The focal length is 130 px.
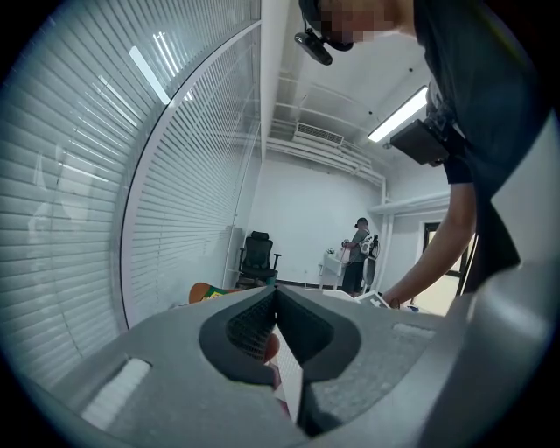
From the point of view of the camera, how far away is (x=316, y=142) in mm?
2261

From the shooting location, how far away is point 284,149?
2.43 meters

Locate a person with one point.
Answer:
(359,255)

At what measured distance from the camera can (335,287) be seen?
2.20 meters

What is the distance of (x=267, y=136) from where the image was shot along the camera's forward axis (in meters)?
2.26

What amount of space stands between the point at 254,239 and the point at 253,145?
64.60 inches

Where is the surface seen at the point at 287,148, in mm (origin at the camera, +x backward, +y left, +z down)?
(-2426, -185, -1473)

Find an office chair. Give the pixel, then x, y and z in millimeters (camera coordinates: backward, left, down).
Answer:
(258, 258), at (-2358, 358, 665)

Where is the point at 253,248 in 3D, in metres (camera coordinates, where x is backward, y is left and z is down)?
(-2.403, 0.460, 0.479)

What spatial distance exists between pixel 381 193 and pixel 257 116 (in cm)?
300.4

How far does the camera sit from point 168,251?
0.42 m

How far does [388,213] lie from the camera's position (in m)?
2.54

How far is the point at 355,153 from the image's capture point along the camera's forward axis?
2445 mm

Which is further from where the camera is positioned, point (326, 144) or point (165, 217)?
point (326, 144)

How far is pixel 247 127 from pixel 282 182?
1802mm

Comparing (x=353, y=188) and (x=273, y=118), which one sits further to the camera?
(x=353, y=188)

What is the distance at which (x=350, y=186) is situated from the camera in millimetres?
2985

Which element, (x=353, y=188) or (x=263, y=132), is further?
(x=353, y=188)

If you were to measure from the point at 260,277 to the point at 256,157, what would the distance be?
1.82 metres
